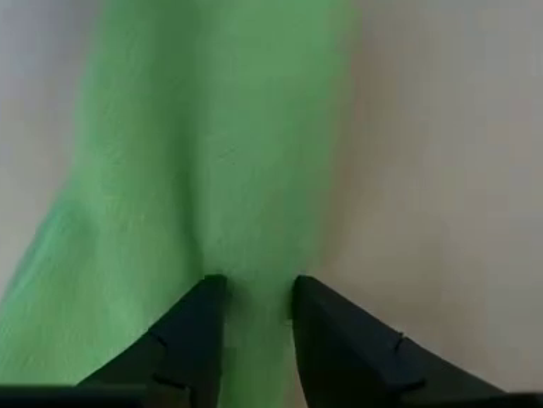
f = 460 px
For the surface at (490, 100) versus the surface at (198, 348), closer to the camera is the surface at (198, 348).
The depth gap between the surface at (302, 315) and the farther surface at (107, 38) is 0.062 m.
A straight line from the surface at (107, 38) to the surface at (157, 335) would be 0.122 m long.
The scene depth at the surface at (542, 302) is 0.116 m.
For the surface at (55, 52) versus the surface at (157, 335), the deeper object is the surface at (55, 52).
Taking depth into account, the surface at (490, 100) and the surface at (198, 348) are 0.103 m apart.
